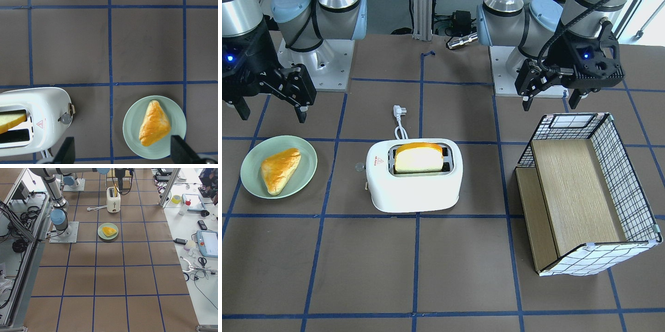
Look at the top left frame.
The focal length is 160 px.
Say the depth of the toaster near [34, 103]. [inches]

about 12.9 in

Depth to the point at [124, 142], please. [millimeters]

about 507 mm

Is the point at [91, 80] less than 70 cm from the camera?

yes

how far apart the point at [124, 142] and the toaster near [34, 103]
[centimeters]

about 31.0 cm

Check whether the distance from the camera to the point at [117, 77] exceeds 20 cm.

yes

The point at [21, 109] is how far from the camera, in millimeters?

about 335 mm

